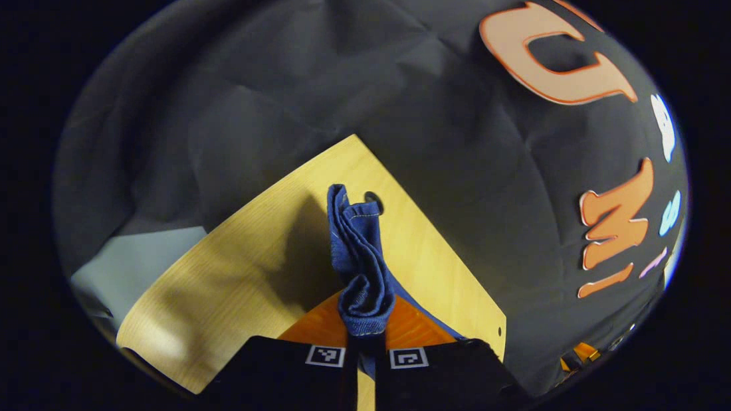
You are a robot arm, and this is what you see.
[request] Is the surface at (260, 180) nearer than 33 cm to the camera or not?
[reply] no
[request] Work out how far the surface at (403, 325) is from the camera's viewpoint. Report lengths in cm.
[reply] 8.7
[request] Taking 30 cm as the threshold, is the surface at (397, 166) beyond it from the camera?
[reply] yes
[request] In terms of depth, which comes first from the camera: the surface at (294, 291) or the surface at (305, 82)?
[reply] surface at (294, 291)
